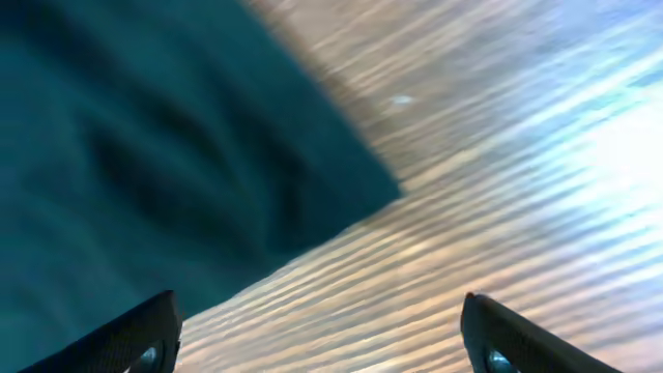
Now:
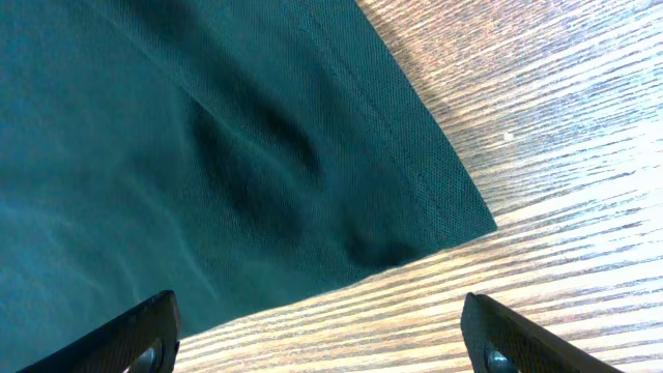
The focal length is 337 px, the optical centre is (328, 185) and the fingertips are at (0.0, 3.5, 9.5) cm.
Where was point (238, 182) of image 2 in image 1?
[143, 184]
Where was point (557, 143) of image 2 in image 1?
[450, 99]
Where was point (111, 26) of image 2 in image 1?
out of view
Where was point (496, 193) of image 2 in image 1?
[402, 158]
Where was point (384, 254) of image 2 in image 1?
[307, 236]
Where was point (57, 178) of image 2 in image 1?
out of view
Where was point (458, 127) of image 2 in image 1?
[354, 97]
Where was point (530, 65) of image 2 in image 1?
[411, 25]
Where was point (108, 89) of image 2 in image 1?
out of view
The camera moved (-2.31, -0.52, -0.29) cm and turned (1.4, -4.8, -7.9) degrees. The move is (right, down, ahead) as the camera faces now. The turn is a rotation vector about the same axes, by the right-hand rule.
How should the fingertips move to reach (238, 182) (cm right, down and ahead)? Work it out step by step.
Same point in image 1: (143, 184)
Lens distortion: small
Corrected for the turn = (143, 184) rotated by (-1.4, 4.8, 7.9) degrees = (179, 170)
Shift in x = 179 - 238 = -59 px
Pixels from centre = 179 - 328 = -149 px
Depth = (focal length * move right - pixels from centre * move ahead) / shift = (337 * (-2.31) - (-149) * (-0.29)) / (-59) = (-778.47 - 43.21) / (-59) = -821.68 / (-59) = 13.9 cm
Right of the camera = (x - centre x) * depth / focal length = (238 - 328) * 13.9 / 337 = -3.7 cm
Down from the camera = (y - centre y) * depth / focal length = (182 - 185) * 13.9 / 337 = -0.1 cm
Offset = (right, down, depth) - fingertips = (-3.7, -0.1, 13.9) - (0.0, 3.5, 9.5) = (-3.7, -3.6, 4.4) cm
Would closing now pinch that exact spot? no
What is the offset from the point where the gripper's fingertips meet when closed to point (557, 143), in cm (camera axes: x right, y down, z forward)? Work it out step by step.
Same point in image 1: (450, 99)
Lens distortion: small
Corrected for the turn = (450, 99) rotated by (-1.4, 4.8, 7.9) degrees = (493, 125)
Shift in x = 493 - 557 = -64 px
Pixels from centre = 493 - 328 = 165 px
Depth = (focal length * move right - pixels from centre * move ahead) / shift = (337 * (-2.31) - 165 * (-0.29)) / (-64) = (-778.47 - (-47.85)) / (-64) = -730.62 / (-64) = 11.4 cm
Right of the camera: about 7.9 cm
Down from the camera: about -1.4 cm
Offset = (right, down, depth) - fingertips = (7.9, -1.4, 11.4) - (0.0, 3.5, 9.5) = (7.9, -4.9, 1.9) cm
Would closing now pinch that exact spot? no
